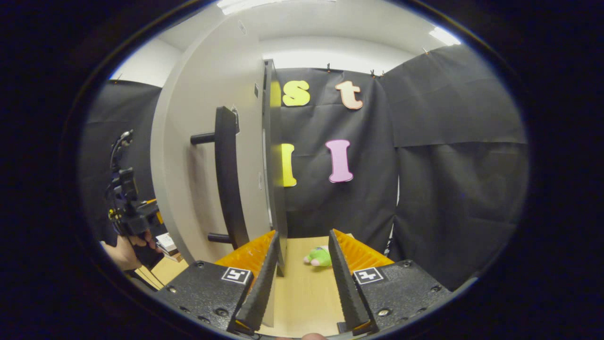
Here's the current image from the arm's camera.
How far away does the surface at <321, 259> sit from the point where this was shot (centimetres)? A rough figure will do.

51 cm

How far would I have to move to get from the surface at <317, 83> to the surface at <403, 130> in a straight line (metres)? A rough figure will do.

0.67 m

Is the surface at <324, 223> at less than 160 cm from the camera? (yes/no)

yes

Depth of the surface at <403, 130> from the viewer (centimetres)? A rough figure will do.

75 cm

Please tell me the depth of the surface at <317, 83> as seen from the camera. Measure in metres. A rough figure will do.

0.88 m

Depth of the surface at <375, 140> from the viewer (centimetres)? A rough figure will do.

89 cm

